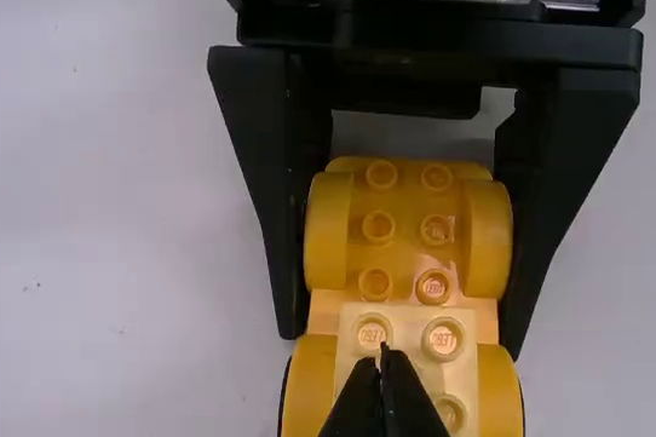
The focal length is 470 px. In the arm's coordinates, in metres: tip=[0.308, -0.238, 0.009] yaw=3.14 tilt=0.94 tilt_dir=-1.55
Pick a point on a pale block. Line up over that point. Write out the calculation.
Pale block: at (409, 337)
Where the gripper would land: (388, 403)
Offset right in the image ≈ 0.007 m
Offset up in the image ≈ 0.012 m
Image right, in the arm's axes = (cos(yaw), sin(yaw)) = (cos(3.14), sin(3.14)) = (-1.000, 0.002)
Image up, in the arm's axes = (-sin(yaw), cos(yaw)) = (-0.002, -1.000)
Move = offset right * image right + offset up * image up = 0.007 * (-1.000, 0.002) + 0.012 * (-0.002, -1.000) = (-0.007, -0.012) m
New position = tip + move = (0.308, -0.238) + (-0.007, -0.012) = (0.301, -0.250) m
Length of the move = sqrt((-0.007)^2 + (-0.012)^2) = 0.014 m
Lined up before the move (within 0.02 m)? 0.014 < 0.02, so yes
